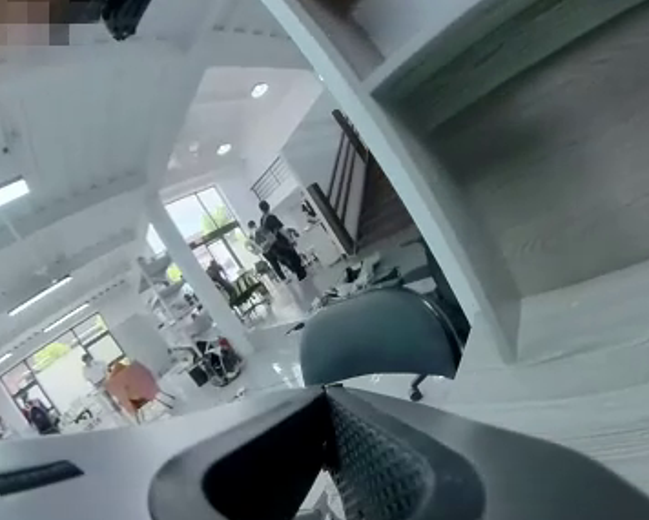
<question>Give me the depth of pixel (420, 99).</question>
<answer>30.1 cm</answer>
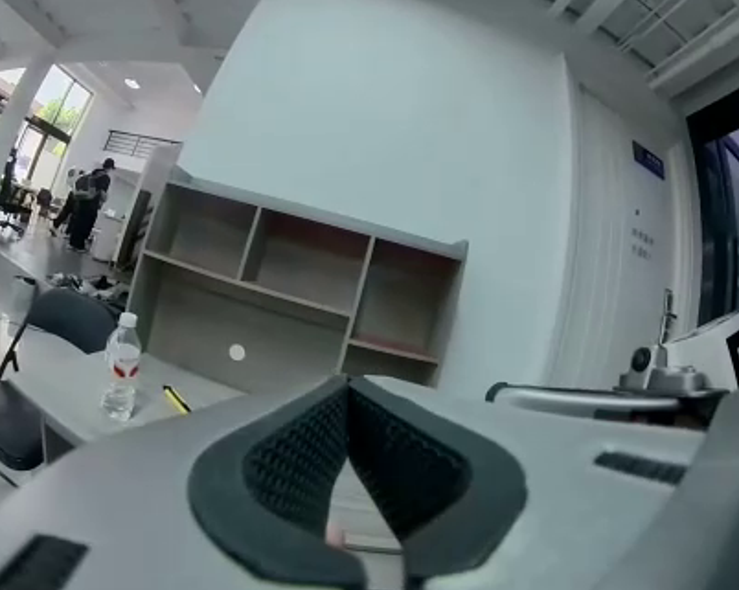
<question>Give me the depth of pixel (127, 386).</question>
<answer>43.6 cm</answer>
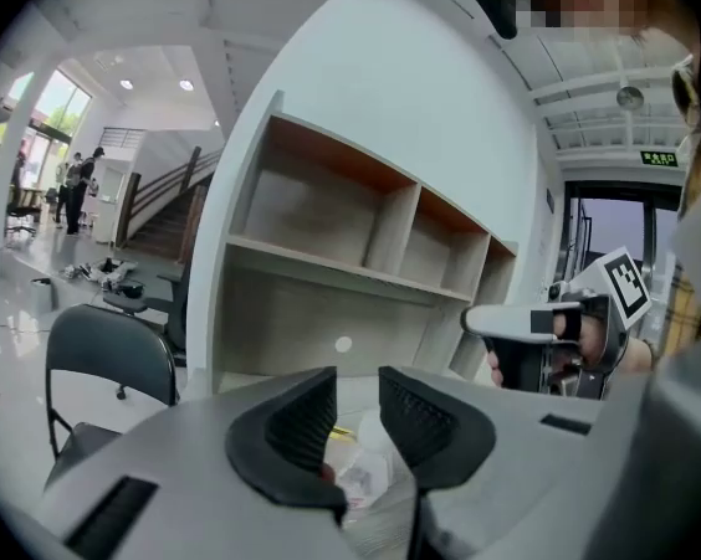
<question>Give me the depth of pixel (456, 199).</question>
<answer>57.7 cm</answer>
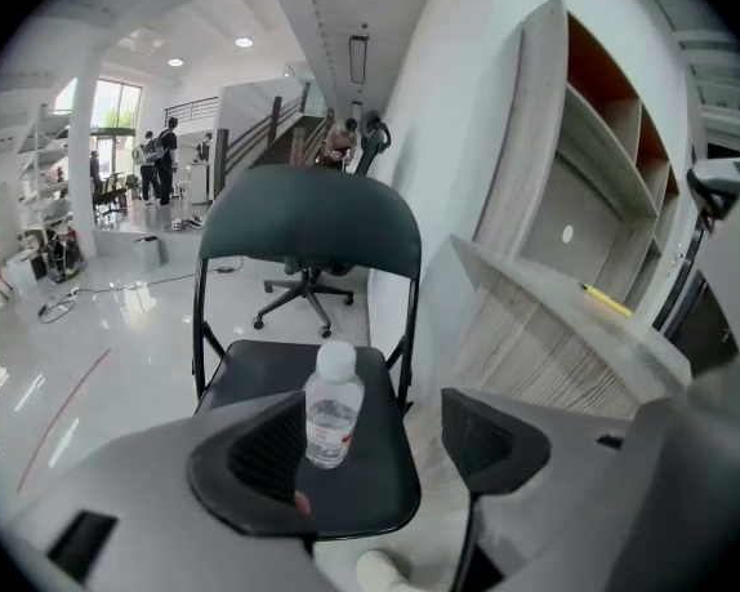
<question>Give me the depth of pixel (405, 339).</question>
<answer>38.6 cm</answer>
